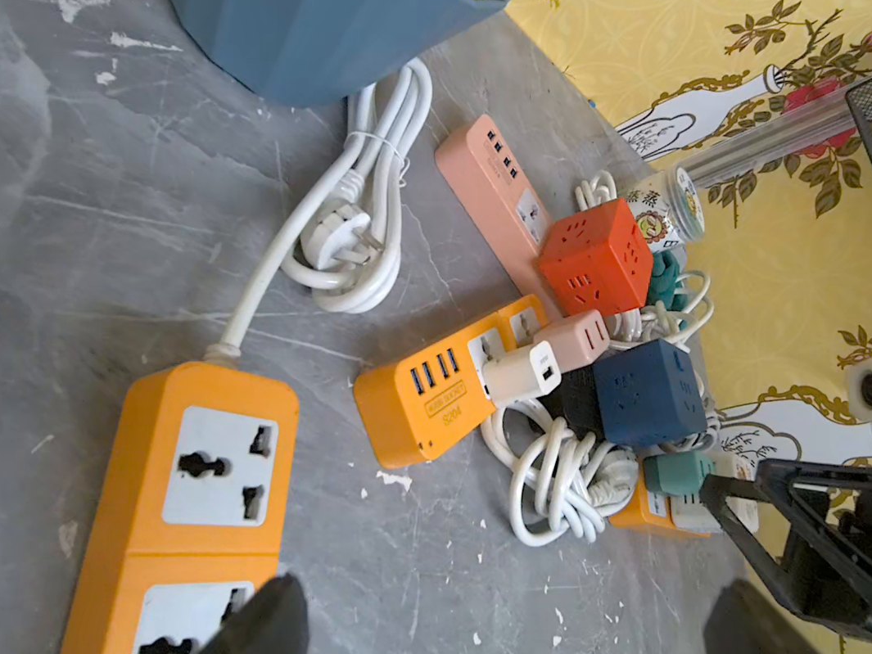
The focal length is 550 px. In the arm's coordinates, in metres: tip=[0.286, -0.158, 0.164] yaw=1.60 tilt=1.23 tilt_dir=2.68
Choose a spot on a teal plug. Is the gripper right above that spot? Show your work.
Teal plug: at (672, 471)
Where the gripper would land: (164, 619)
Error right in the picture ≈ 0.355 m
Error up in the picture ≈ 0.101 m
Picture right, in the arm's axes = (cos(yaw), sin(yaw)) = (cos(1.60), sin(1.60)) = (-0.029, 1.000)
Picture up, in the arm's axes = (-sin(yaw), cos(yaw)) = (-1.000, -0.029)
Move = error right * picture right + error up * picture up = 0.355 * (-0.029, 1.000) + 0.101 * (-1.000, -0.029) = (-0.111, 0.352) m
New position = tip + move = (0.286, -0.158) + (-0.111, 0.352) = (0.175, 0.194) m
Length of the move = sqrt((-0.111)^2 + 0.352^2) = 0.369 m
Lined up (within 0.02 m)? 0.369 >= 0.02, so no
